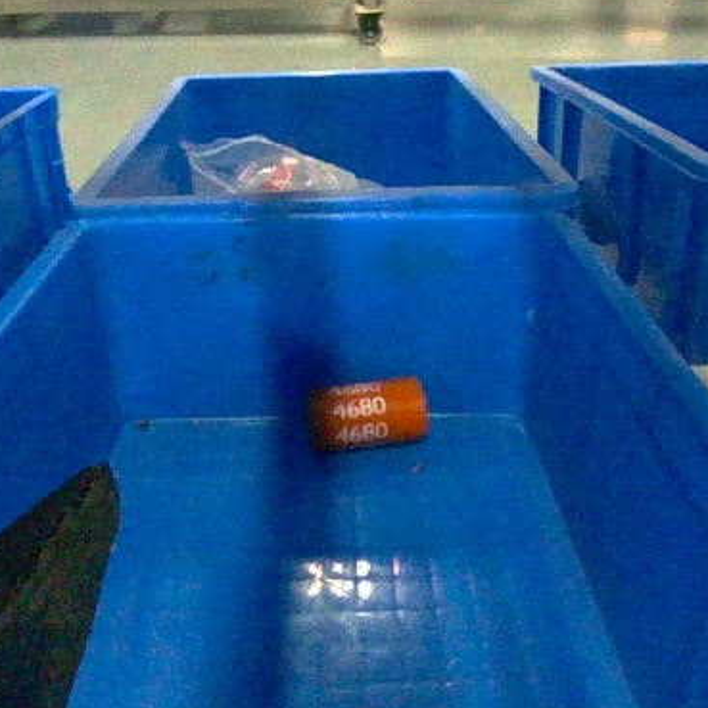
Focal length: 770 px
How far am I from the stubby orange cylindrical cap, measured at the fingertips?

42.8 cm.

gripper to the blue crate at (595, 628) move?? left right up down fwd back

Right: 12.4 cm, down: 27.8 cm, forward: 19.3 cm.

